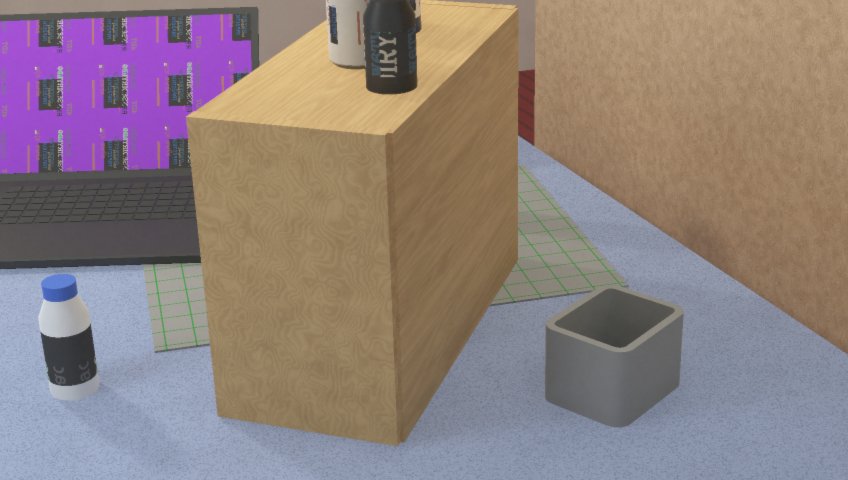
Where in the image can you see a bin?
(606,369)

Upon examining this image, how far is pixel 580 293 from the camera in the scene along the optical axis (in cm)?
139.1

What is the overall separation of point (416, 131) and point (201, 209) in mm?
187

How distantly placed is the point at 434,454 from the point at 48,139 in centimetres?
78.7

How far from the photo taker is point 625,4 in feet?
6.113

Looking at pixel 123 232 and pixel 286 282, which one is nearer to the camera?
pixel 286 282

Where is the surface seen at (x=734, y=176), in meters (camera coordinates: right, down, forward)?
(0.390, -0.080, 1.705)

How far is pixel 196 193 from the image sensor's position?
43.38 inches

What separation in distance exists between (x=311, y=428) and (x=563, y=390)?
0.221m

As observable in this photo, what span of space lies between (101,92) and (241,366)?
65.2 centimetres

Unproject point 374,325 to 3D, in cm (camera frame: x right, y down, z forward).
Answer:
(-4.0, 6.9, 109.8)

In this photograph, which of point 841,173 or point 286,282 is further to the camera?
point 841,173

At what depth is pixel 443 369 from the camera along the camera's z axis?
123.4 cm

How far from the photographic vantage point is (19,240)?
1514 millimetres

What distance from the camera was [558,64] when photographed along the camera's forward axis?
207.3 centimetres

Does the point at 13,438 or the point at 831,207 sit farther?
the point at 831,207

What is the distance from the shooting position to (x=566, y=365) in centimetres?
117.3

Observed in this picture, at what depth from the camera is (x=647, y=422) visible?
3.833ft

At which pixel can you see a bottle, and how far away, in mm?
(67, 340), 1202 mm
